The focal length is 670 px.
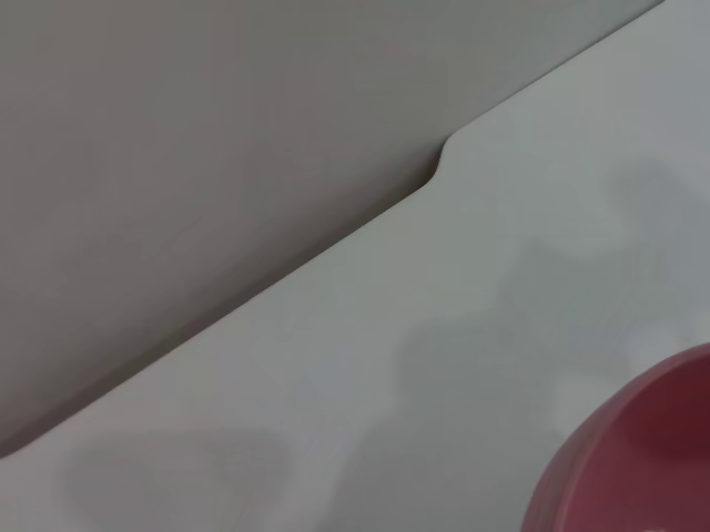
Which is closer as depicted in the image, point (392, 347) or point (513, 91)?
point (392, 347)

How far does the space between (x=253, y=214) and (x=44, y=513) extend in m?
0.188

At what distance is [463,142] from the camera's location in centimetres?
50.2

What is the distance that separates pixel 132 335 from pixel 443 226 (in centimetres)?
20.8

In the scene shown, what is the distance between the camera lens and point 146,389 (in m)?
0.368

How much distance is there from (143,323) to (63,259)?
0.085 m

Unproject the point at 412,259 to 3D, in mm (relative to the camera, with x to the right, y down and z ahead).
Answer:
(41, -6, 432)

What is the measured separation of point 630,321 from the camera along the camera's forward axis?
1.347 feet

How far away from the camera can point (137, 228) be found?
0.335 m

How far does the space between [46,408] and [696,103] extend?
51.8 centimetres

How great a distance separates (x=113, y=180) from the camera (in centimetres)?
30.3

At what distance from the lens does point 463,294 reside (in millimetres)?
417

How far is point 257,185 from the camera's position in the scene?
1.247ft

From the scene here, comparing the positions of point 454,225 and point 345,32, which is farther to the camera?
point 454,225

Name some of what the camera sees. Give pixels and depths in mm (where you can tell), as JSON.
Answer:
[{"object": "bowl", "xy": [638, 460]}, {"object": "notch", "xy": [438, 155], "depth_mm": 516}]

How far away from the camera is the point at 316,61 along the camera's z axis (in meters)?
0.346

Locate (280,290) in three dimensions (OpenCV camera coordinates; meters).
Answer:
(-0.041, 0.014, 0.412)
